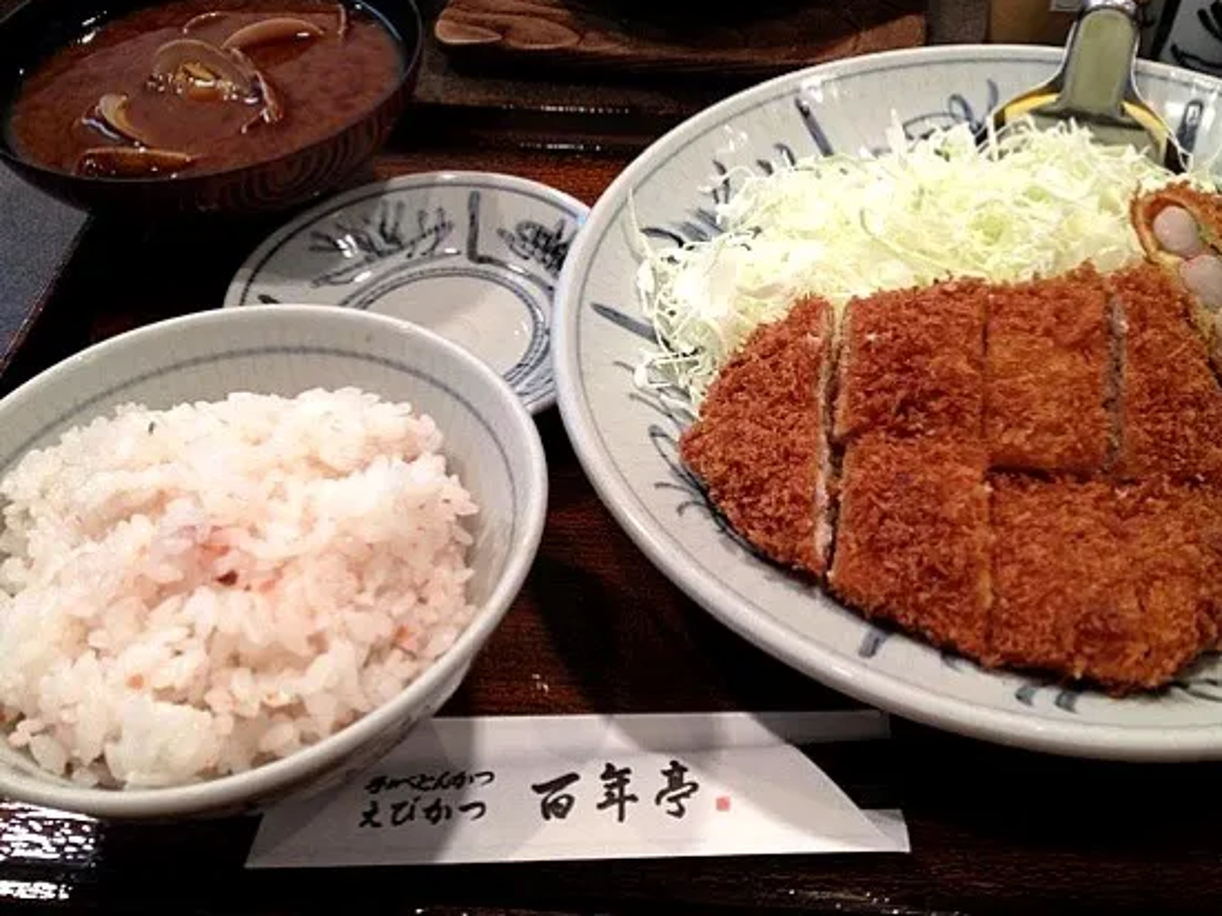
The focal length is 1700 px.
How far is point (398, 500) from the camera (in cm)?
38.9
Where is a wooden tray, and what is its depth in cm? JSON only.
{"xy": [684, 27], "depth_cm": 59.8}
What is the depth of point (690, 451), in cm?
44.2
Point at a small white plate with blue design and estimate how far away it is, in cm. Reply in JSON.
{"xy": [435, 262], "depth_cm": 52.1}
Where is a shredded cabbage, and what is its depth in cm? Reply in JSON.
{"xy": [886, 236], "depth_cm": 50.4}
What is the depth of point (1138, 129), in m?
0.535
